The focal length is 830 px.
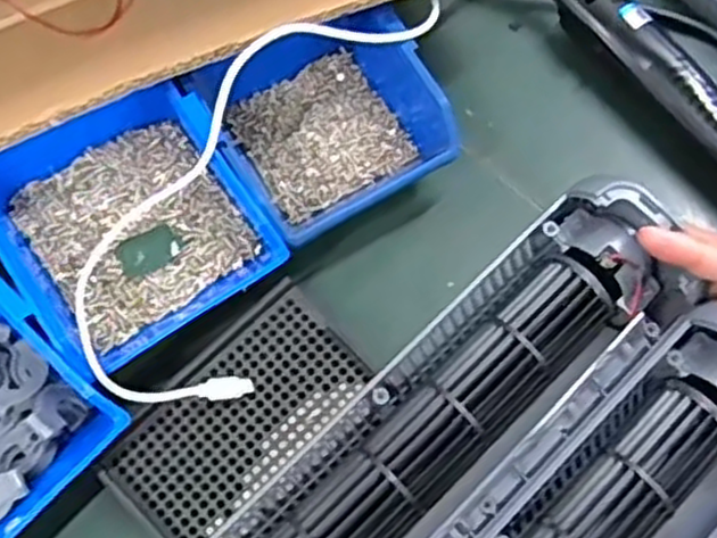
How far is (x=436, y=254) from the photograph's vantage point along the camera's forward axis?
0.466m

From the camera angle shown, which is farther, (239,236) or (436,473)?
(239,236)

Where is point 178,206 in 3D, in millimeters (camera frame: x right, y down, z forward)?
(-96, -33, 464)

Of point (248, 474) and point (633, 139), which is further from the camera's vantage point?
point (633, 139)

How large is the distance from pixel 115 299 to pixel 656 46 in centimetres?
33.1

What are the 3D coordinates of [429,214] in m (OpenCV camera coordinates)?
(0.042, -0.030, 0.474)

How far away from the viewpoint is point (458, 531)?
0.362 metres

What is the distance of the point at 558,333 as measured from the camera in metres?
0.393

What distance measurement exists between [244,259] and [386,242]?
0.259 feet

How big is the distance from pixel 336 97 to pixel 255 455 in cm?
21.0

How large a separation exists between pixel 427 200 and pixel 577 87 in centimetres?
12.3

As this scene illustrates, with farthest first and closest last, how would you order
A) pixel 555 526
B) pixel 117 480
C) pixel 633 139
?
pixel 633 139 > pixel 117 480 > pixel 555 526

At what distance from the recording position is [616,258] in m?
0.392

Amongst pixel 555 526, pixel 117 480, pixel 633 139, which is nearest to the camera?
pixel 555 526

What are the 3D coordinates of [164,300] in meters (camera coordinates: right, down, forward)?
(-0.100, 0.018, 0.449)

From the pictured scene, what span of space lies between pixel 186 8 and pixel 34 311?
0.635 feet

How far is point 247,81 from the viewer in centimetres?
50.9

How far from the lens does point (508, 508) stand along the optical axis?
0.372m

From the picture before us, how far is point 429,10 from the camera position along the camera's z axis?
1.483 feet

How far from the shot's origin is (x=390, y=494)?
365 millimetres

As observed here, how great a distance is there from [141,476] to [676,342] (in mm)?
270

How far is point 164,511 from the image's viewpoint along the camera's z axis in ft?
1.359
